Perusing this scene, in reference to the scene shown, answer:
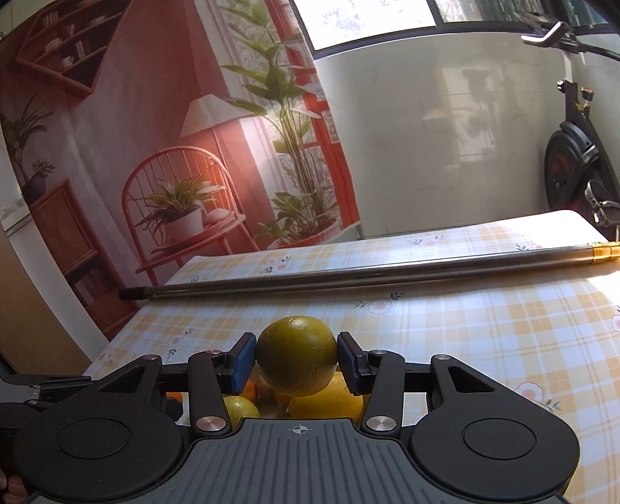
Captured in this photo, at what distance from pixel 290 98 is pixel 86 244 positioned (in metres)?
0.944

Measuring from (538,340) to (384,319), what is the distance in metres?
0.191

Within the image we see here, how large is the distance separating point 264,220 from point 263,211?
38 mm

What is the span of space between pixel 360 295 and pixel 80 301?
106.1 cm

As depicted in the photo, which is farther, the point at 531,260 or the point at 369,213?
the point at 369,213

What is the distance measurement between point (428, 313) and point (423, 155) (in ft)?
3.876

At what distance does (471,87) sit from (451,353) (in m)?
1.319

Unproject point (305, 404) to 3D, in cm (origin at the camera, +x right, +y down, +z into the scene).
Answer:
(0.6, 10.7, 21.9)

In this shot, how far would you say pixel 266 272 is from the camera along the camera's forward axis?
545 millimetres

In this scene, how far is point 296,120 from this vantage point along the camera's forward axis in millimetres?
1033

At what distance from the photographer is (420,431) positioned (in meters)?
0.053

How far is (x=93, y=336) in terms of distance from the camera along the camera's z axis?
0.977m

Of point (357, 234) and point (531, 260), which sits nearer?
point (531, 260)

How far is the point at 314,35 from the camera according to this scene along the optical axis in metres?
1.136

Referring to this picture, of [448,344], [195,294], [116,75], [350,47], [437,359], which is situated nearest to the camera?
[437,359]

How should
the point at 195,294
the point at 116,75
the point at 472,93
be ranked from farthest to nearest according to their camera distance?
the point at 472,93 > the point at 116,75 > the point at 195,294

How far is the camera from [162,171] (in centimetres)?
89.1

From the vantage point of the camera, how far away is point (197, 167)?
94.1cm

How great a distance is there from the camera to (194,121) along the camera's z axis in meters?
0.873

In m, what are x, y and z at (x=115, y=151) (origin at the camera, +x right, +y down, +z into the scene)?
(-0.629, -0.413, 0.789)

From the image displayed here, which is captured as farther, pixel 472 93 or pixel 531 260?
pixel 472 93

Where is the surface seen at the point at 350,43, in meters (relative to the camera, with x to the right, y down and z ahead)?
(0.262, -1.146, 1.103)

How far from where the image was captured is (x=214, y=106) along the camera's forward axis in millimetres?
883
